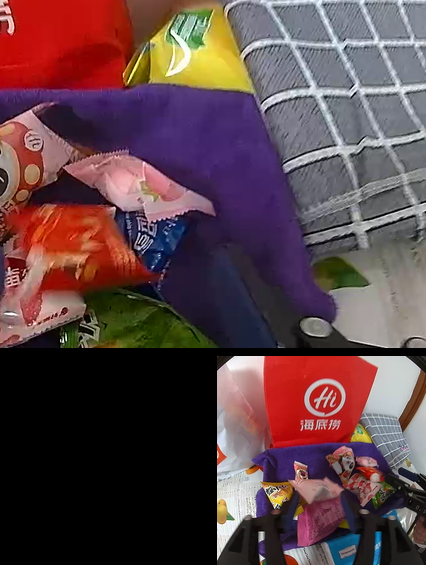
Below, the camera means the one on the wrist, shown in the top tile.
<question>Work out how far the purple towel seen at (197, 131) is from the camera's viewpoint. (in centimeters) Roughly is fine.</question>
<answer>approx. 23 cm</answer>
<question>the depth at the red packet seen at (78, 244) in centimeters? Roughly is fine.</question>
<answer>approx. 15 cm</answer>
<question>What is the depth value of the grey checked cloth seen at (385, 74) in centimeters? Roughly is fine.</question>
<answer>approx. 26 cm</answer>
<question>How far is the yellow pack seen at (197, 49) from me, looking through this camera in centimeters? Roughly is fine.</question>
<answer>approx. 25 cm</answer>
